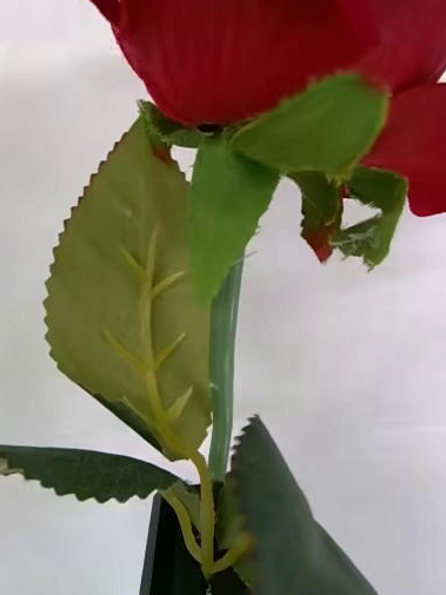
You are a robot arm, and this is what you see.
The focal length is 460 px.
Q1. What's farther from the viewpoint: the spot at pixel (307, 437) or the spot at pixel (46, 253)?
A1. the spot at pixel (307, 437)

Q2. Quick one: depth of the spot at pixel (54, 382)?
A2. 171 millimeters

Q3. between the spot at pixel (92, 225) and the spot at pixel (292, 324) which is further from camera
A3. the spot at pixel (292, 324)

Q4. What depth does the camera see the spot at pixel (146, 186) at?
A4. 82 millimeters

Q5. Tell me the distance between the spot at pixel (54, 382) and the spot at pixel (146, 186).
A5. 114 millimeters

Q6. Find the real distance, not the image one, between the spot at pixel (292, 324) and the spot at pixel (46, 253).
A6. 95 millimeters

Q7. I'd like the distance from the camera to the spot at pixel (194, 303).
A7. 86 millimeters

